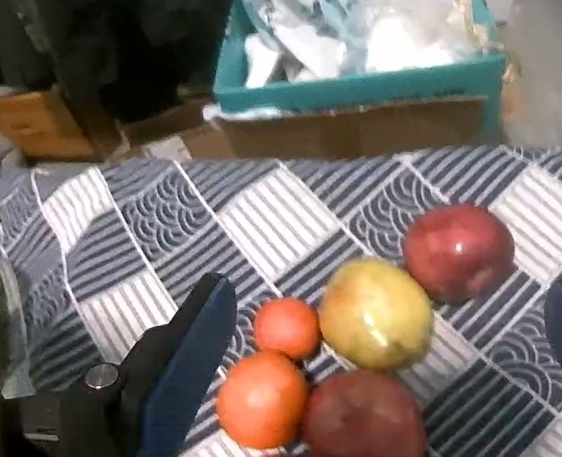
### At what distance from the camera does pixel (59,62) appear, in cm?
64.1 centimetres

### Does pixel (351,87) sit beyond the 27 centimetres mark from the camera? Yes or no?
yes

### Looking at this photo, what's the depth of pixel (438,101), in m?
0.519 metres

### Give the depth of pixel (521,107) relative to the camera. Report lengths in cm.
89.4 centimetres

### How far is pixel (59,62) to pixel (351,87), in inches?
18.0 inches

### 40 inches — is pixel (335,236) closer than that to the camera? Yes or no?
yes

